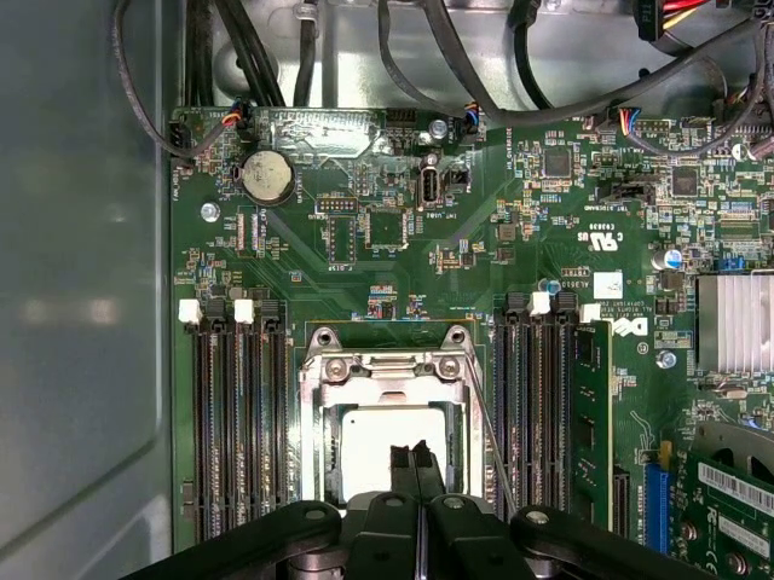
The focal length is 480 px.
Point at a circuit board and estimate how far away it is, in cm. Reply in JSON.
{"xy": [409, 230], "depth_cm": 20.1}
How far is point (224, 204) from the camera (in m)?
0.20
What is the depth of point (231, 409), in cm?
19.4
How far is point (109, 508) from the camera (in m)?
0.15
